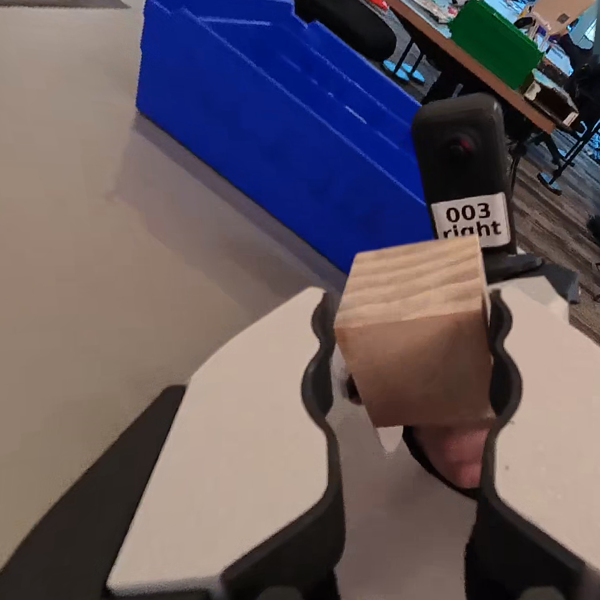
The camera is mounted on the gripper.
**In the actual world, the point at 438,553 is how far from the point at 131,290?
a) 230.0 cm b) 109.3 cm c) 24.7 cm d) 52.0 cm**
c

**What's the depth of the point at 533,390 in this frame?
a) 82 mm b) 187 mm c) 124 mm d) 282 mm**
a

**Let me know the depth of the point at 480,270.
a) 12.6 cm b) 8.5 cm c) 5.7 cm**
a

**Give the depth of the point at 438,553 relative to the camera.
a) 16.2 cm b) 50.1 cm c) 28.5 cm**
c

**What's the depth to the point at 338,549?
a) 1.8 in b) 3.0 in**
b

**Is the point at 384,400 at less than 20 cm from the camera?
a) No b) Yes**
b

